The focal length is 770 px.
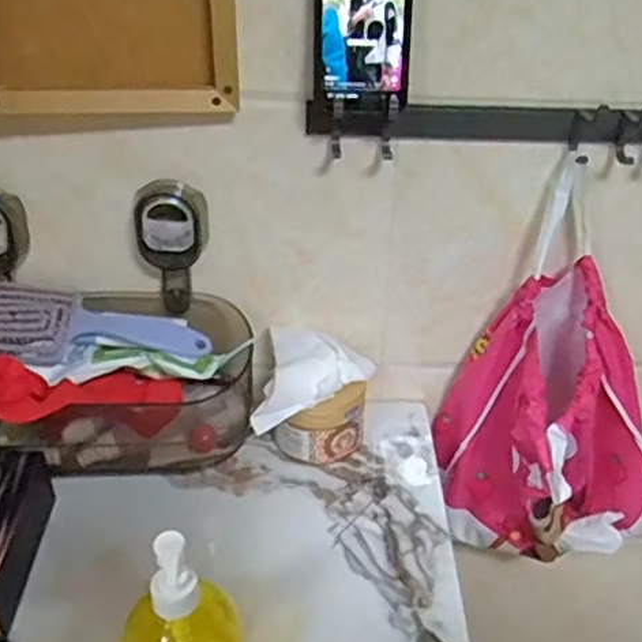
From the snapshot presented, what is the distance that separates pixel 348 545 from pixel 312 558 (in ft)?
0.115

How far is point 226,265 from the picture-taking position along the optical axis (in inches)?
30.52

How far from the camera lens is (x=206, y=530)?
72.7 centimetres

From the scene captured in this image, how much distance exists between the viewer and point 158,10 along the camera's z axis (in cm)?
62.5

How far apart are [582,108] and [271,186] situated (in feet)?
0.956

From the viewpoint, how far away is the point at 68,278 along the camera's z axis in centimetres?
77.4

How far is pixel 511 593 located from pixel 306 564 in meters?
0.695

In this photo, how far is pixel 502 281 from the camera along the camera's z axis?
0.805 m

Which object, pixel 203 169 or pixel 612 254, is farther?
pixel 612 254

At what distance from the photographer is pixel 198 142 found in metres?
0.700

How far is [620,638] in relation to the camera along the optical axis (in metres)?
1.270

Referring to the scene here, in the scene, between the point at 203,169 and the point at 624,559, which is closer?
the point at 203,169

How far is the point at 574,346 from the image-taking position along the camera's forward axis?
828mm

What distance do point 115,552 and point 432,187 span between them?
0.445m

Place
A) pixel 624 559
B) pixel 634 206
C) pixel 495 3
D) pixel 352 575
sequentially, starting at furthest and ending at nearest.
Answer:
pixel 624 559, pixel 634 206, pixel 352 575, pixel 495 3

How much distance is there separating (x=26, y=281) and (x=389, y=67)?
1.327 ft

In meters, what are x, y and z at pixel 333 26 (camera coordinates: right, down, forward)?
(0.010, -0.238, 0.613)

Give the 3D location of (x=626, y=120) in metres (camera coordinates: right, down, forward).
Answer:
(0.280, -0.184, 0.676)

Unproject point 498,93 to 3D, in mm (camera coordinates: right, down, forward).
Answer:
(158, -204, 668)

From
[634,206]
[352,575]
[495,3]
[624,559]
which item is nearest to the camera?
[495,3]

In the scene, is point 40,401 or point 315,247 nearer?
point 40,401

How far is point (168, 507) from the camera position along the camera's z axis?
29.71 inches

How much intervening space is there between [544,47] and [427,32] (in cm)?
10.9
